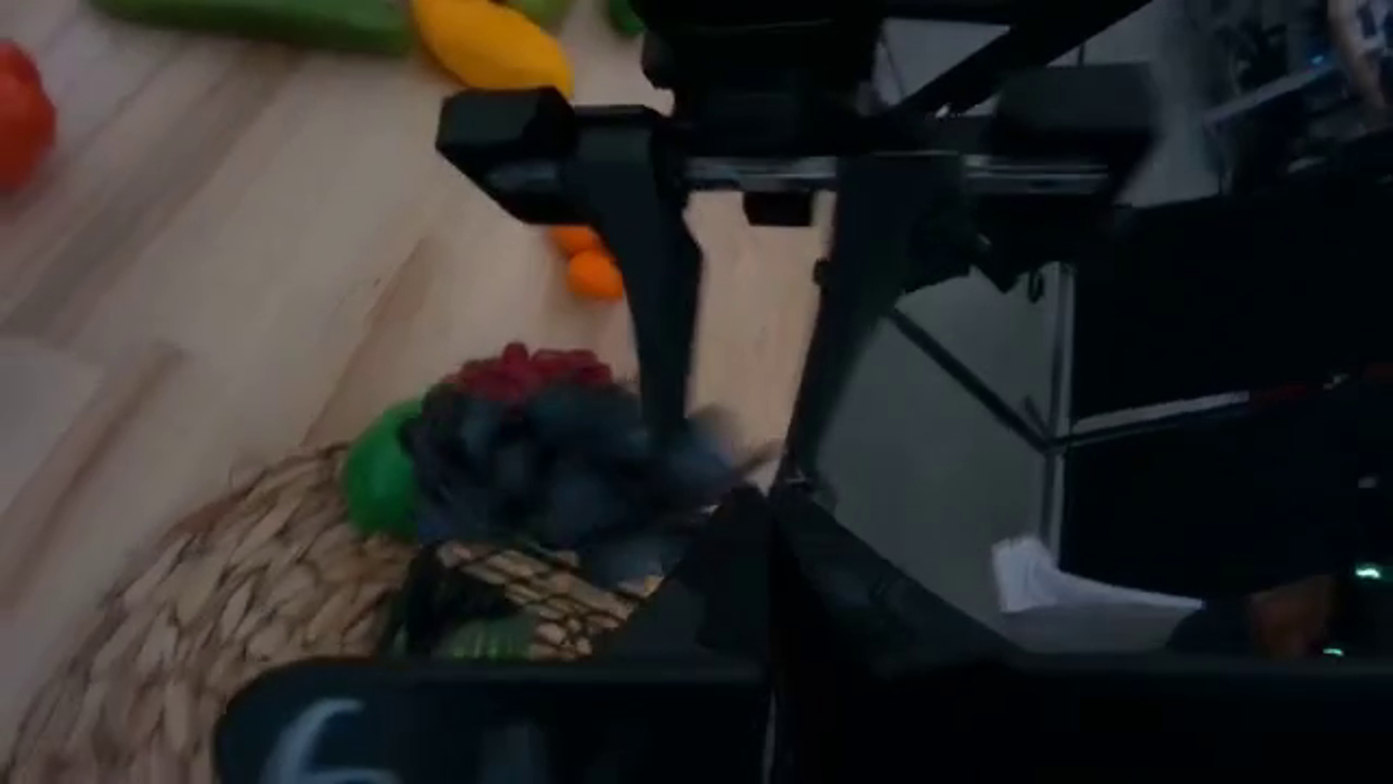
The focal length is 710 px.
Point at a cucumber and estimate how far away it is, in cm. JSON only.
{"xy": [364, 31], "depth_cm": 44.0}
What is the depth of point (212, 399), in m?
0.375
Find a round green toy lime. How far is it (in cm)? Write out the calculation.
Pixel: (379, 480)
Edges: (376, 533), (382, 415)
Span in the image = √((382 − 376)² + (533 − 415)²) = 118 px
Actual span ≈ 6.1 cm
Distance = focal length × actual span / span in the image = 710 × 6.1 / 118 = 36.7 cm
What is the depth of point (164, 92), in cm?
39.0
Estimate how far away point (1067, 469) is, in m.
2.465
